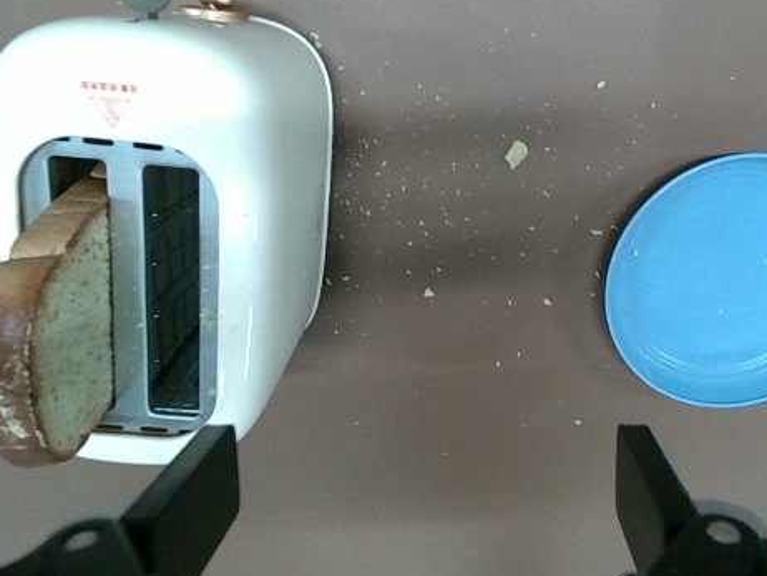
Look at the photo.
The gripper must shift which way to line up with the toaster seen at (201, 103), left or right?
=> left
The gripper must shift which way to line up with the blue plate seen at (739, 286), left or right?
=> right
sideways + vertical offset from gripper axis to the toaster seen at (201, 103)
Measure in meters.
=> left 0.11 meters; up 0.09 meters
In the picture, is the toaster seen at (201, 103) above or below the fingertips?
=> above
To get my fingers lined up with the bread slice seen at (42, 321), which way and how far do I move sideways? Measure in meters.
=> left 0.16 meters
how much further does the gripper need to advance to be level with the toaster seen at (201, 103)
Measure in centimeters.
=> around 12 centimeters
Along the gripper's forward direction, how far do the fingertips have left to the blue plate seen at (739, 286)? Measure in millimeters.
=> around 317 millimeters
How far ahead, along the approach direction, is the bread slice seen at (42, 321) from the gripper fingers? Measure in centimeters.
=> around 8 centimeters
